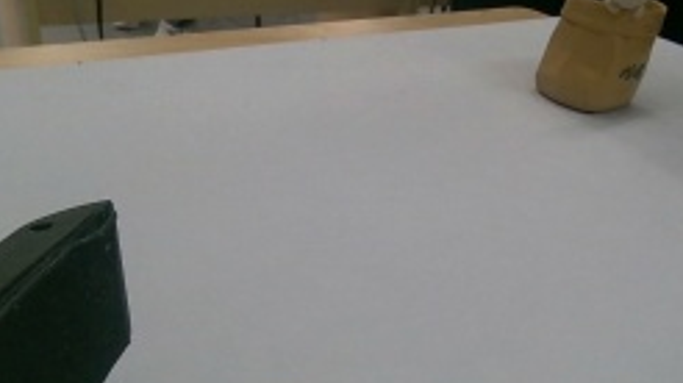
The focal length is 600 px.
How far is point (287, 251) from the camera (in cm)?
26.5
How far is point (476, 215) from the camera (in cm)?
31.1
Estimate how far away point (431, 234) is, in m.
0.291
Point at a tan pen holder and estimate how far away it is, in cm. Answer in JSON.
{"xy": [595, 56], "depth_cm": 43.2}
